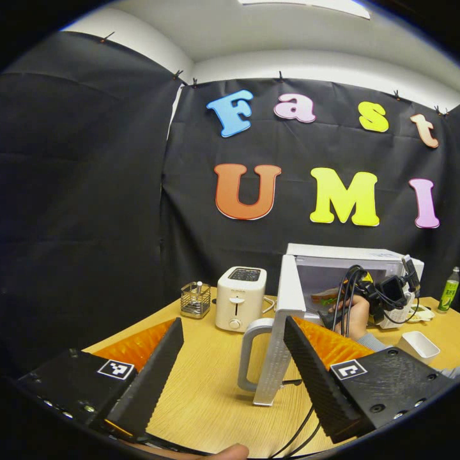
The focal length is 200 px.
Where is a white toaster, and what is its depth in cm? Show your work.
Location: (239, 286)
Edges: (217, 296), (262, 301)
Span in the image = sqrt((262 - 217)**2 + (301 - 296)**2) = 45 px
Real span ~ 11.1 cm
Depth = focal length * real span / span in the image = 200 * 11.1 / 45 = 49.3 cm
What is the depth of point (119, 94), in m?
0.59
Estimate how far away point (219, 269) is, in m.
0.93
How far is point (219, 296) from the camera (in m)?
0.49
